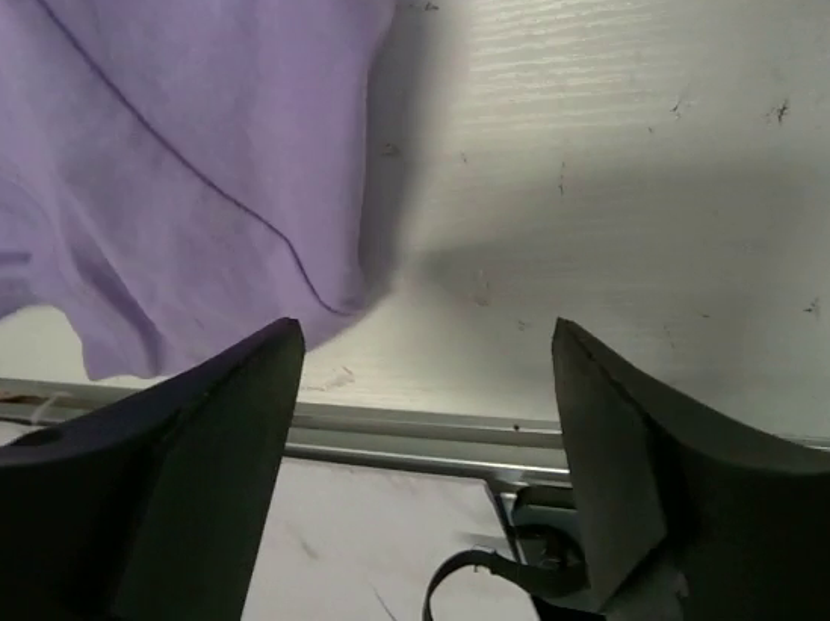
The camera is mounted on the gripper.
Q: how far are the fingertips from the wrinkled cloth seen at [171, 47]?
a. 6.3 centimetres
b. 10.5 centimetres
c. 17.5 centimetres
b. 10.5 centimetres
